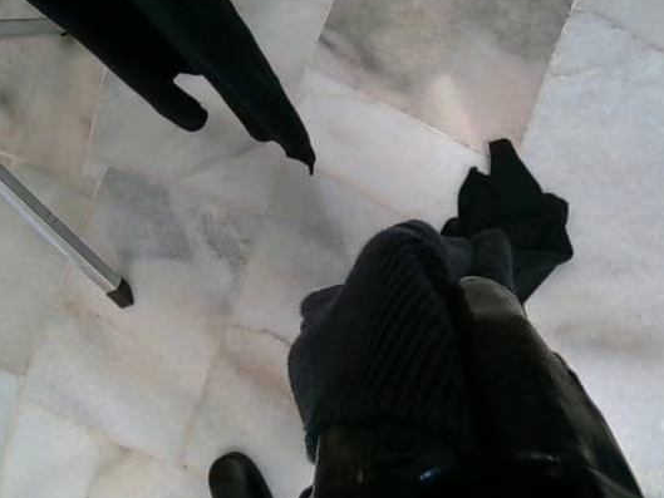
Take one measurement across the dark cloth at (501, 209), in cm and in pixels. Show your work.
Actual size ~ 15.8 cm
Edges: (466, 179), (563, 262)
Size in pixels = sqrt((563 - 466)**2 + (262 - 179)**2) = 128 px
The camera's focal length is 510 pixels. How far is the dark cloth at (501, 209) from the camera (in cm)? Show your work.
Distance = focal length * actual size / size in pixels = 510 * 15.8 / 128 = 63.0 cm
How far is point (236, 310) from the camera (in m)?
0.675
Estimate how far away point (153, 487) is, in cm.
67.1
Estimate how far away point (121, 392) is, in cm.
69.1
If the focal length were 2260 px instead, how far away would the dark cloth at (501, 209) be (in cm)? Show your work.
Distance = focal length * actual size / size in pixels = 2260 * 15.8 / 128 = 279.0 cm
